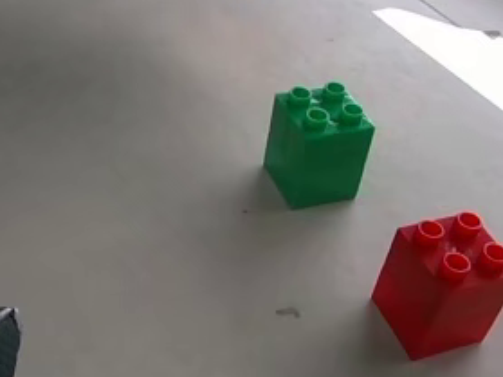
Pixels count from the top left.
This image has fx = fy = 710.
the red cube at (444,285) width, estimated (metres):
0.047
the red cube at (444,285) observed depth (metres):
0.221
